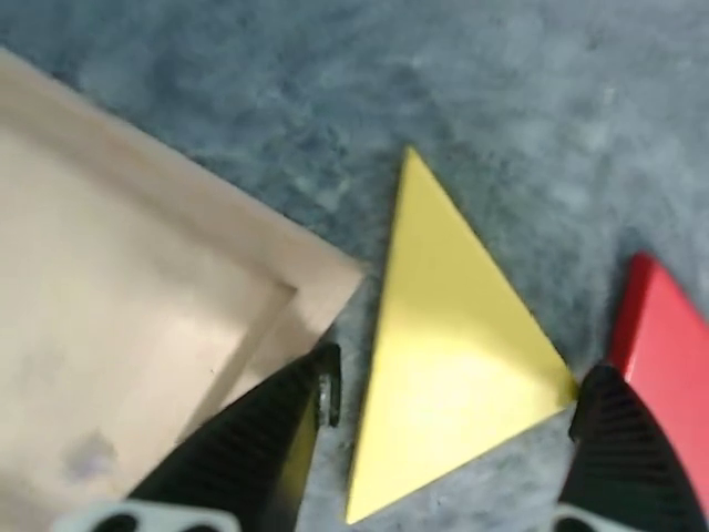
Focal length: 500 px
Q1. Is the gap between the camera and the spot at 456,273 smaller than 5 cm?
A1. No

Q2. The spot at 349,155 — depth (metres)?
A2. It's roughly 0.103 m from the lens.

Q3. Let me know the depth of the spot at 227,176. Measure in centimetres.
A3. It's roughly 10.5 cm from the lens.

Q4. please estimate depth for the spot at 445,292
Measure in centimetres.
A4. The camera is 10.4 cm from the spot at 445,292.

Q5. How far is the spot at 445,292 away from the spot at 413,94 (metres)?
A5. They're about 0.040 m apart.

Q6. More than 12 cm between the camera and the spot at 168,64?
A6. No

